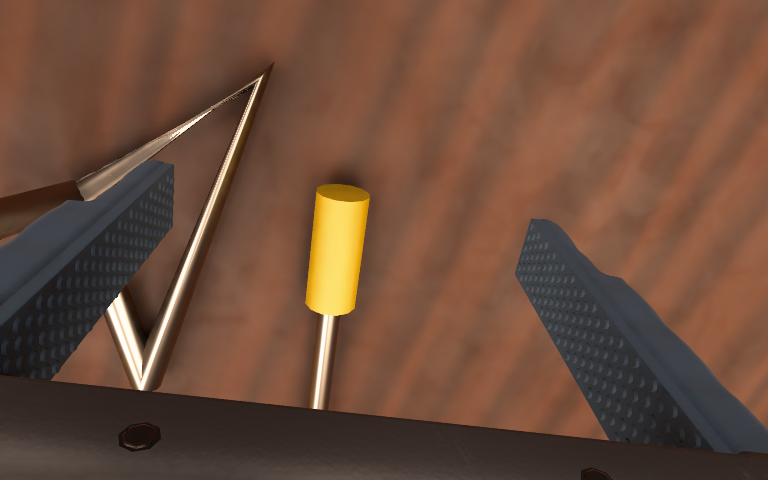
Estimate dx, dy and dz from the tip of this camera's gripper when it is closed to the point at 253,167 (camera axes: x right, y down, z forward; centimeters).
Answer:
(-5.3, -2.9, 6.8)

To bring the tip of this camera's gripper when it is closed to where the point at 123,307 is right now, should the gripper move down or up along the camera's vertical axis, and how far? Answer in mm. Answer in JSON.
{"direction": "down", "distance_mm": 41}

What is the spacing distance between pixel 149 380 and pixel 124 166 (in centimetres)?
11.7

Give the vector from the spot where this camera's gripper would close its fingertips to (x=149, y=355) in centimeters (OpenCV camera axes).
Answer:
(-11.2, 6.7, 8.8)

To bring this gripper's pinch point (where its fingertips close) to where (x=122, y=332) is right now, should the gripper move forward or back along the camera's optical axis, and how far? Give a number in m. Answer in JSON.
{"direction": "forward", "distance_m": 0.082}

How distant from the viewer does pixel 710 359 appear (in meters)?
0.334

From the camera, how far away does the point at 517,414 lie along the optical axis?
0.343 meters

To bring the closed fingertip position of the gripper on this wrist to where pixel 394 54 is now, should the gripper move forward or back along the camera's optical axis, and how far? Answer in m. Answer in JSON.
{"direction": "forward", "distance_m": 0.050}

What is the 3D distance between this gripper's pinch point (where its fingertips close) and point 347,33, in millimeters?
98

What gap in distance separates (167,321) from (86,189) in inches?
2.97

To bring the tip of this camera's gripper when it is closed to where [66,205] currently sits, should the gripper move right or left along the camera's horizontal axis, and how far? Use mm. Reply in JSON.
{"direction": "left", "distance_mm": 73}

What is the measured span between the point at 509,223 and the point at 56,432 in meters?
0.252

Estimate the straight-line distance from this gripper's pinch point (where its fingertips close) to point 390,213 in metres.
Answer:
0.082

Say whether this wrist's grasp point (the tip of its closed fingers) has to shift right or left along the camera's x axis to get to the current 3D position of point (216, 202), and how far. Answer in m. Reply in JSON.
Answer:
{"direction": "left", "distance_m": 0.068}

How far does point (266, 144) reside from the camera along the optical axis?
271mm

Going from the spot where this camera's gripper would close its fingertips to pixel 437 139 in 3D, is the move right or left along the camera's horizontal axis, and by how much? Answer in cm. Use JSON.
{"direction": "right", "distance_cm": 3.7}

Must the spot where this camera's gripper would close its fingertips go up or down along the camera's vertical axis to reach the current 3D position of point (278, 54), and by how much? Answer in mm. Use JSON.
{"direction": "up", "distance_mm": 77}

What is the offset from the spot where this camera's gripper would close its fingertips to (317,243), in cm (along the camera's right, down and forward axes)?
(-2.1, 0.8, 6.1)

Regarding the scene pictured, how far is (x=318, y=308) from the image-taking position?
0.919ft

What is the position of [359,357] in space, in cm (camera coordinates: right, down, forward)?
(-1.4, 6.7, 32.1)
